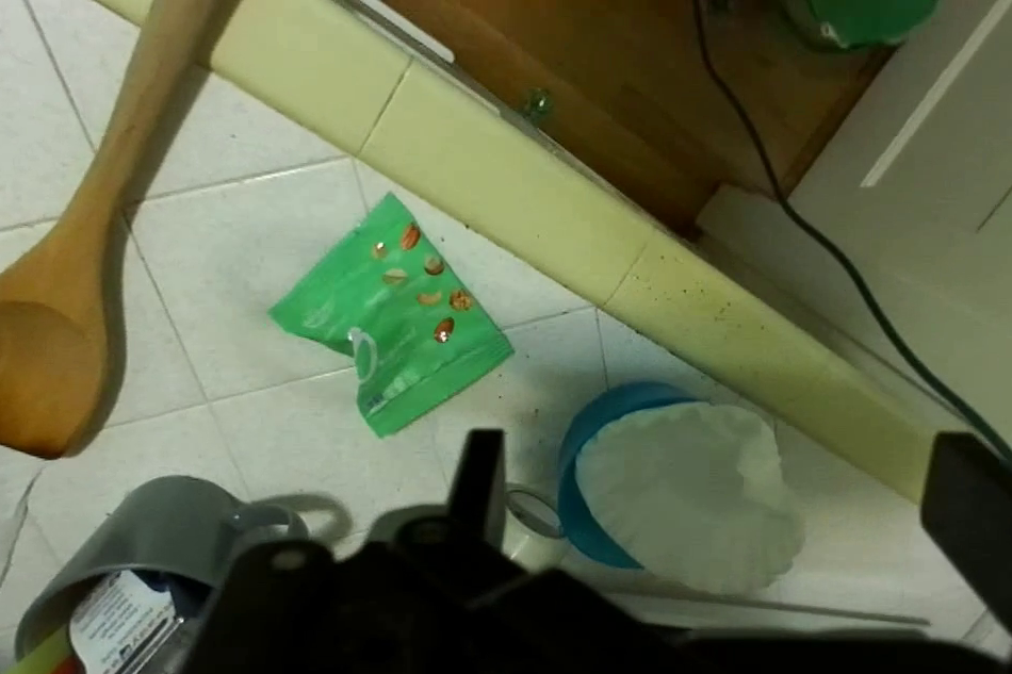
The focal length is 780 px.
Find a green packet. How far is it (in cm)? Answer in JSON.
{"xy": [396, 321], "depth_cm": 39.7}
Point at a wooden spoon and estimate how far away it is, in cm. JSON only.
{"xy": [35, 351], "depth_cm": 36.4}
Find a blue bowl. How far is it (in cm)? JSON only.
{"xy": [573, 511], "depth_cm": 46.3}
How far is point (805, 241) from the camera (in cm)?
110.9
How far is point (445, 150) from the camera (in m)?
0.378
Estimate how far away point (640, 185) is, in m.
1.300
